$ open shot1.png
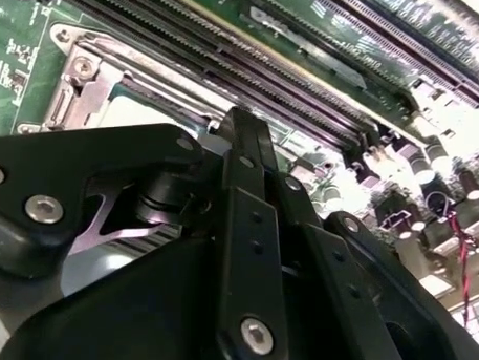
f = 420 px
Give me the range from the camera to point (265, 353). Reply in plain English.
About 65 mm.
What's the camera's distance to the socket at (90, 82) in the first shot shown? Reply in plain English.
Looks like 160 mm.
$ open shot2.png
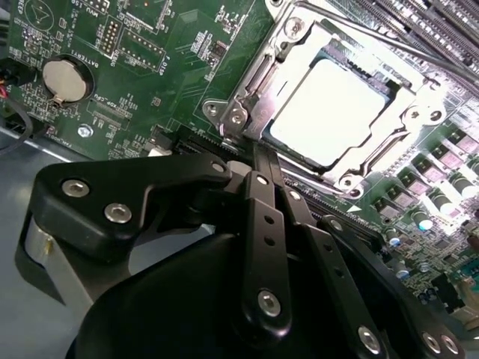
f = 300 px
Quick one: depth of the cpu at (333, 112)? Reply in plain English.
138 mm or so.
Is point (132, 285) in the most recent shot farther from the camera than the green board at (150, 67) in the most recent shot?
No
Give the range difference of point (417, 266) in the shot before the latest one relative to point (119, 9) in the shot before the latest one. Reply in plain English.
My estimate is 67 mm.
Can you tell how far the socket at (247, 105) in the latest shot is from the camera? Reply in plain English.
141 mm, roughly.
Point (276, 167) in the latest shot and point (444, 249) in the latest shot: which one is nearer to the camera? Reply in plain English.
It looks like point (276, 167) in the latest shot is nearer.
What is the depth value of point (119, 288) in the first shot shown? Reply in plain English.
Estimated at 70 mm.
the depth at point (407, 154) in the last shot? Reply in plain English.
Maybe 156 mm.
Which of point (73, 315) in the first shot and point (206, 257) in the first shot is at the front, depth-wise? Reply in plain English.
Point (73, 315) in the first shot is nearer the lens.
